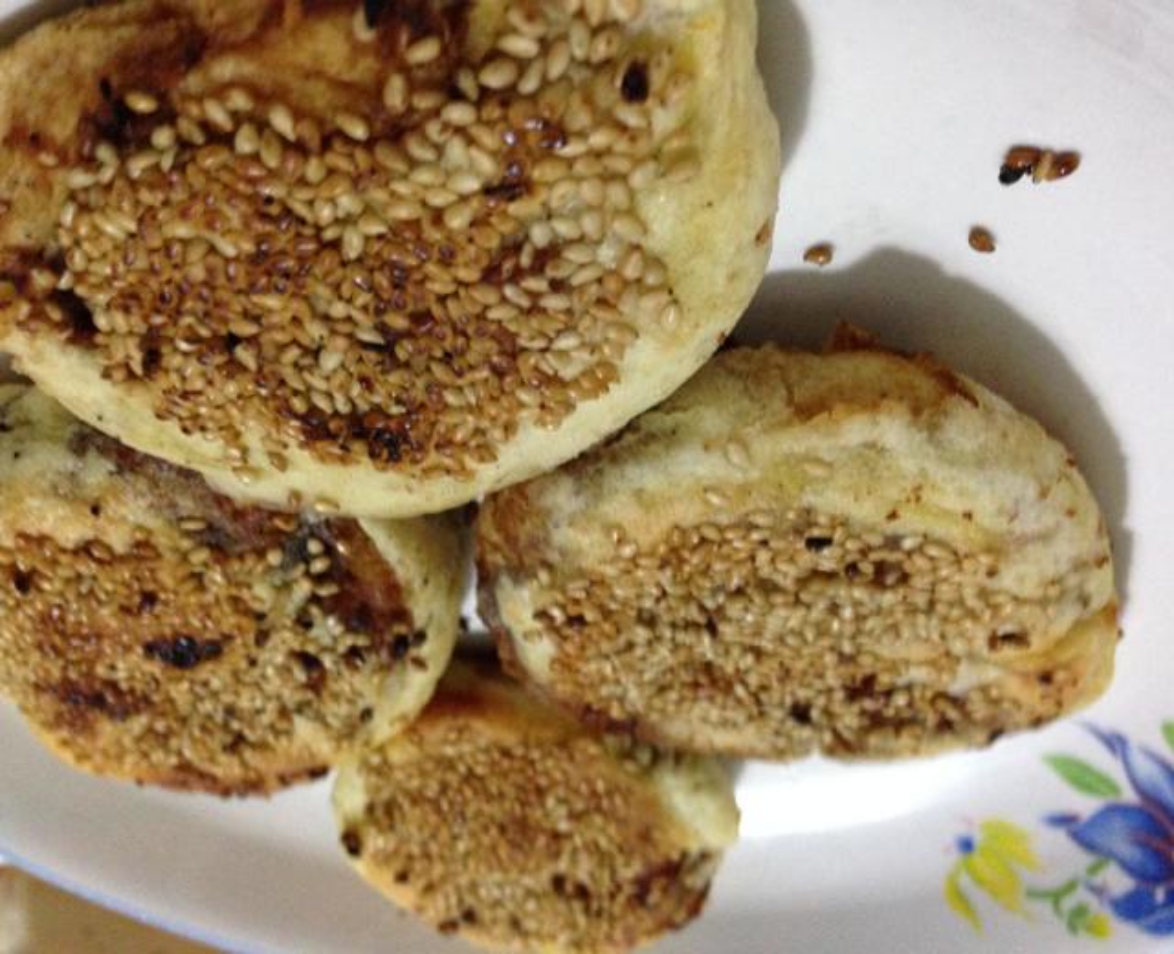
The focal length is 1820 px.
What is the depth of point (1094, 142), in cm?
18.2
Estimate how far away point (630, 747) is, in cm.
23.1
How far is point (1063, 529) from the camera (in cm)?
19.9
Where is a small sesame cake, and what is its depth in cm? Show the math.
Location: (808, 562)
Endpoints: (483, 573), (1110, 556)
Span in the image = √((1110 - 483)² + (573 - 556)²) = 627 px
Actual span ≈ 7.0 cm
Distance = focal length × actual span / span in the image = 1820 × 7.0 / 627 = 20.3 cm
